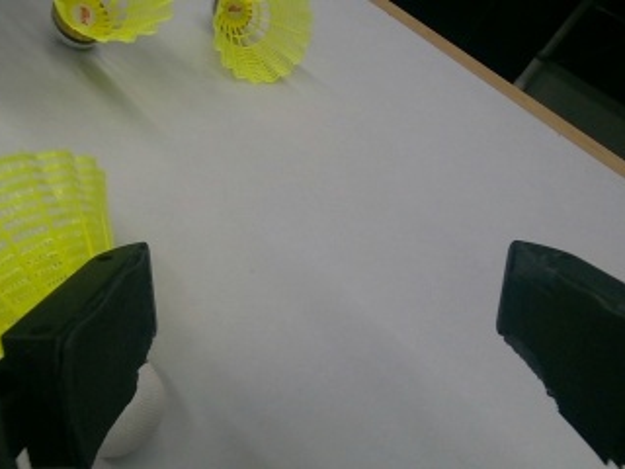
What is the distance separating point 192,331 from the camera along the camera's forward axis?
0.155 m

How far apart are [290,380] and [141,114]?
0.509 ft

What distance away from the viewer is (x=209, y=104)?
9.57 inches

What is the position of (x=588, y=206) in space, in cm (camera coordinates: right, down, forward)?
(20.1, -2.1, 31.9)

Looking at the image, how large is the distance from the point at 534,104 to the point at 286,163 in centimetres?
34.9

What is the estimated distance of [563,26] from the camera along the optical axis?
1407mm

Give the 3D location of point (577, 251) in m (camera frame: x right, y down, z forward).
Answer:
(0.168, 0.011, 0.278)

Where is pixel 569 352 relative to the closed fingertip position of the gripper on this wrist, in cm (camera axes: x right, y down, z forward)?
(4.3, 1.5, -3.4)

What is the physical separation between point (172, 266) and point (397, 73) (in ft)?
0.876

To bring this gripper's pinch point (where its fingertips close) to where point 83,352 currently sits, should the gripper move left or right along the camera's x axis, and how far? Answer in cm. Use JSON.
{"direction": "left", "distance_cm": 3.7}

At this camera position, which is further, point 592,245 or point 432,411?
point 592,245

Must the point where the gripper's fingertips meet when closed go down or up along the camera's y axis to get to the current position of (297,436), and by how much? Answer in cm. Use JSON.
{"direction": "down", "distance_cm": 6.3}

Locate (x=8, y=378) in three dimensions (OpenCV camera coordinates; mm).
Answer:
(-44, 21, 58)

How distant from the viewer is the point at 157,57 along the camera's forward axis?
0.837 ft

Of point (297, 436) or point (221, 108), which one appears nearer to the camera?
point (297, 436)

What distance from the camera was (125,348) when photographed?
7.7 centimetres

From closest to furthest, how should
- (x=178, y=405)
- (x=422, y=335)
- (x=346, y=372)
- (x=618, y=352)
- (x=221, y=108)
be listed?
(x=618, y=352) < (x=178, y=405) < (x=346, y=372) < (x=422, y=335) < (x=221, y=108)

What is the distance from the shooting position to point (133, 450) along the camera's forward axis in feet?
0.397

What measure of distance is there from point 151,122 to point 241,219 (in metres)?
0.075

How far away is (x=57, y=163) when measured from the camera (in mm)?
112

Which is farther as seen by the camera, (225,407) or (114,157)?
(114,157)

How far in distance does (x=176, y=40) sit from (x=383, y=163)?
0.158m

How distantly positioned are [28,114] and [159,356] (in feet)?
0.445

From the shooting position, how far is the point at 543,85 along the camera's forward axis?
60.64 inches

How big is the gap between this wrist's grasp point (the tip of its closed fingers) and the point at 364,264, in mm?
96

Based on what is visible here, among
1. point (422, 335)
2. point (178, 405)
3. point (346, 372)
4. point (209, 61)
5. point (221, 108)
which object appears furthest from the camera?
point (209, 61)

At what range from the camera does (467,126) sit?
13.15 inches
